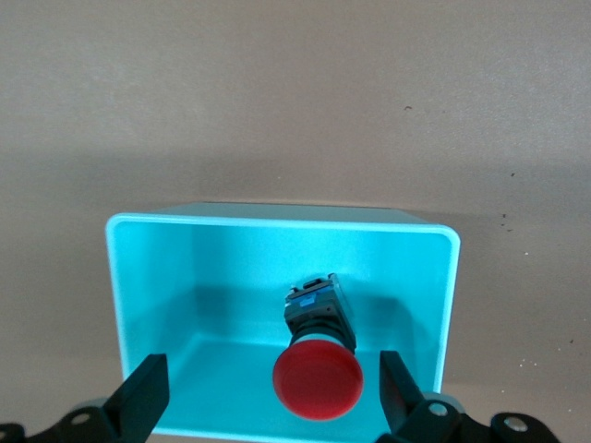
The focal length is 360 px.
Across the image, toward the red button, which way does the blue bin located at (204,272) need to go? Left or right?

right

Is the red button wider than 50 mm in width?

No.

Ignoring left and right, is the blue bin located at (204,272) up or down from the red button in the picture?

up

